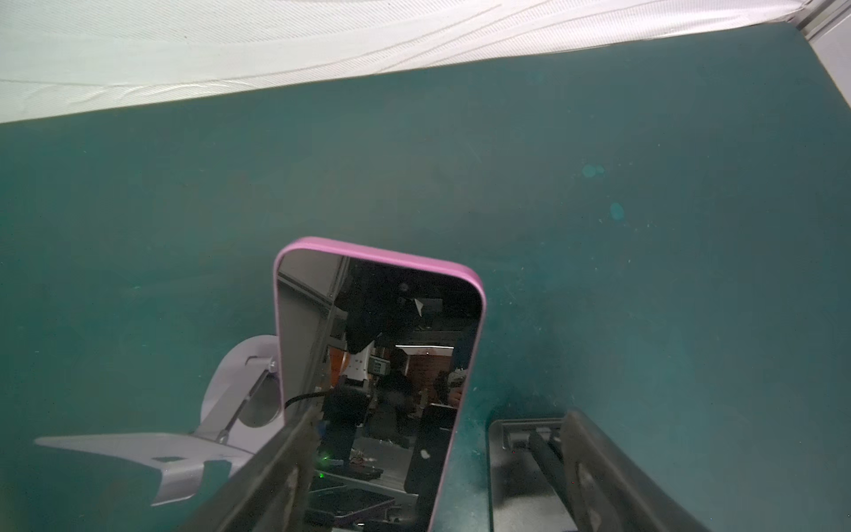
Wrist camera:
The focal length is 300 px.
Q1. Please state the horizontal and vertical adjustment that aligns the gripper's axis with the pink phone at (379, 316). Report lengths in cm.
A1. 1.9 cm to the left and 2.6 cm up.

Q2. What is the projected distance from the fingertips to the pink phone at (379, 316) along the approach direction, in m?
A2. About 0.020 m.

